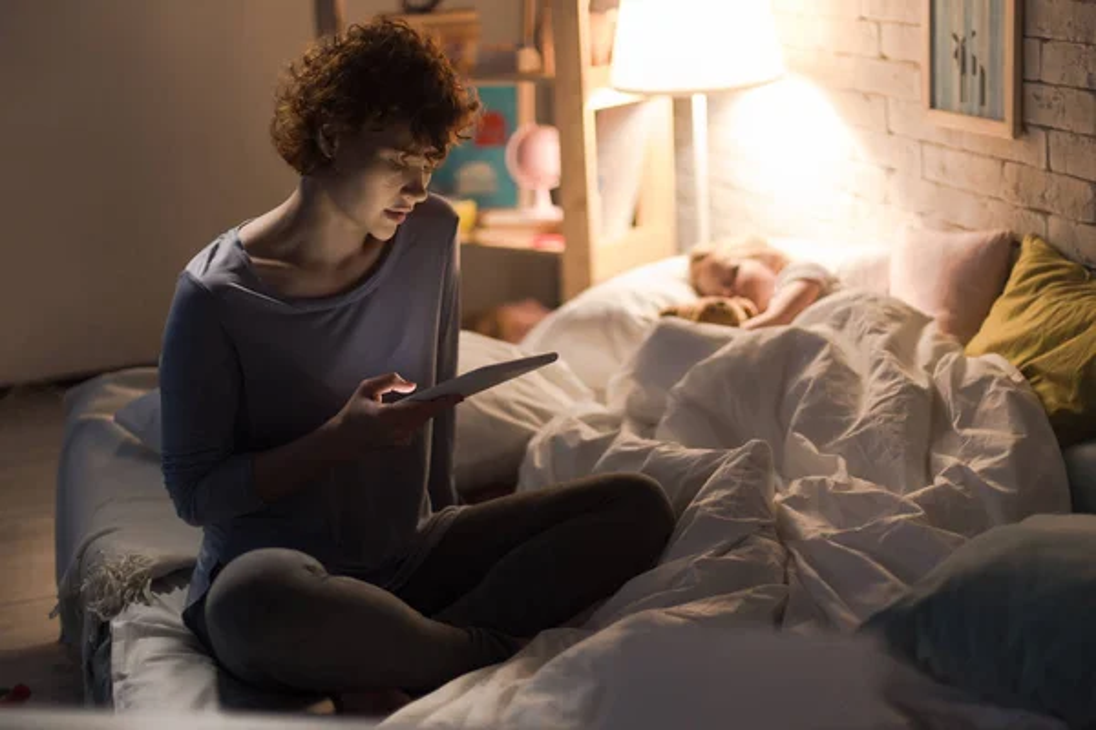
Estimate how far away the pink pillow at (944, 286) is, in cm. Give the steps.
Edge pixels: (888, 268), (1011, 268)
Physical size ≈ 21.8 cm
Size in pixels = 1011 − 888 = 123 px
Focal length ≈ 1420 px
Distance from the camera = focal length × physical size / size in pixels = 1420 × 21.8 / 123 = 251.7 cm
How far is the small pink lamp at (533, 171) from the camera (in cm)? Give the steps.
Edge pixels: (533, 123), (533, 218)
Physical size ≈ 22.7 cm
Size in pixels = 218 − 123 = 95 px
Distance from the camera = focal length × physical size / size in pixels = 1420 × 22.7 / 95 = 339.3 cm
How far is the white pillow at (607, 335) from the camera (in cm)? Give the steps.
Edge pixels: (685, 256), (575, 375)
Physical size ≈ 32.5 cm
Size in pixels = √((685 − 575)² + (375 − 256)²) = 162 px
Distance from the camera = focal length × physical size / size in pixels = 1420 × 32.5 / 162 = 284.9 cm
